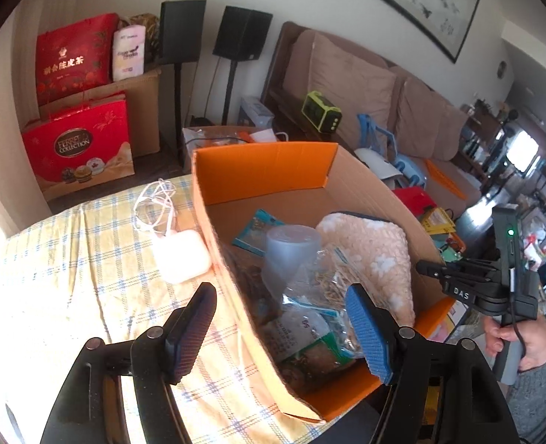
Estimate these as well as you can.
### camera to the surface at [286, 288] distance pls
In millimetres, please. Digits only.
195

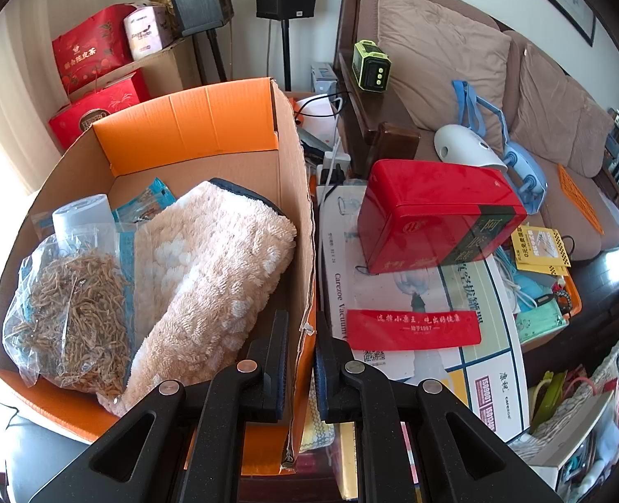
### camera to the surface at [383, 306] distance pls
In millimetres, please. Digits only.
280

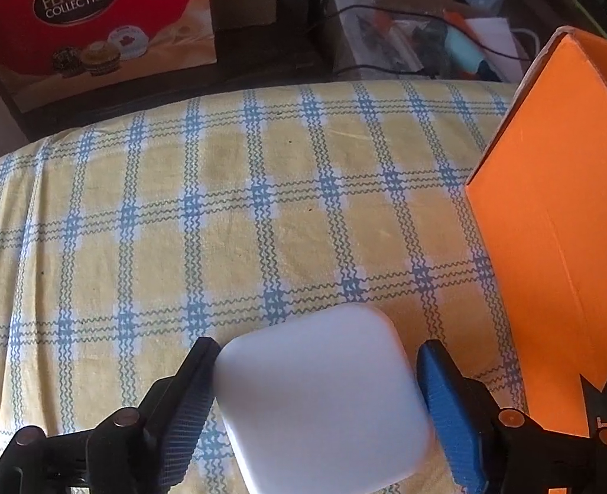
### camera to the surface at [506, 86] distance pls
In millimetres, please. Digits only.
200

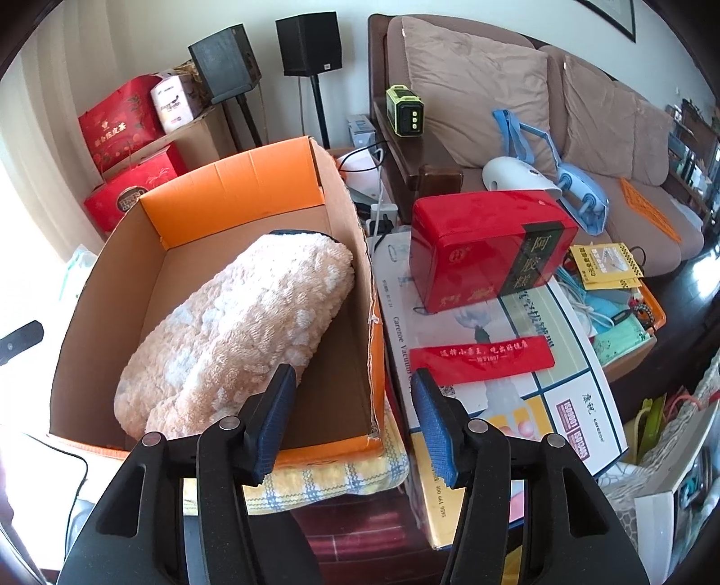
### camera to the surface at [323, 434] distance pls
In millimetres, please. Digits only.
176

